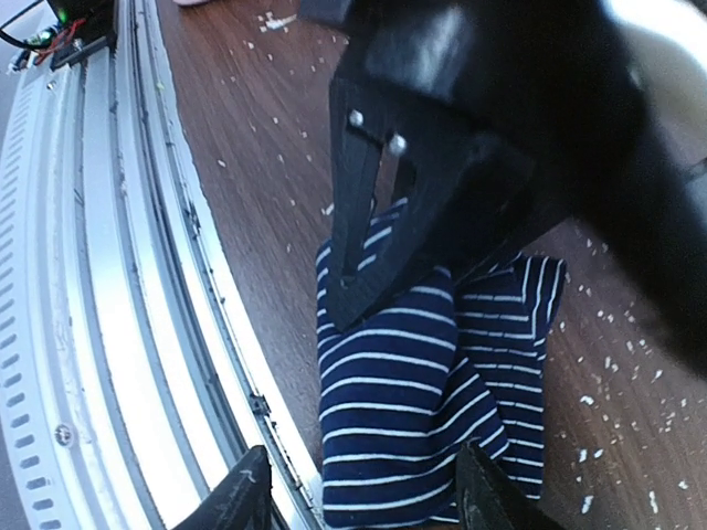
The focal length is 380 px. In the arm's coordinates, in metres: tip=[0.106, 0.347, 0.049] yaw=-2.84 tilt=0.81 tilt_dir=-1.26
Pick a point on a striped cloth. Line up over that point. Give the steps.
Striped cloth: at (440, 372)
Spot straight below the gripper: (364, 463)
Gap right in the image ≈ 0.021 m
Gap up in the image ≈ 0.025 m
Image right, in the arm's axes = (cos(yaw), sin(yaw)) = (cos(-2.84), sin(-2.84)) = (-0.955, -0.297)
Image up, in the arm's axes = (-sin(yaw), cos(yaw)) = (0.297, -0.955)
Move = gap right × image right + gap up × image up = 0.021 × (-0.955, -0.297) + 0.025 × (0.297, -0.955) = (-0.013, -0.030) m
Goal = tip + move = (0.106, 0.347) + (-0.013, -0.030) = (0.093, 0.317) m
Distance to move = √((-0.013)² + (-0.030)²) = 0.033 m
Lined up already (within 0.02 m)? 0.033 ≥ 0.02, so no
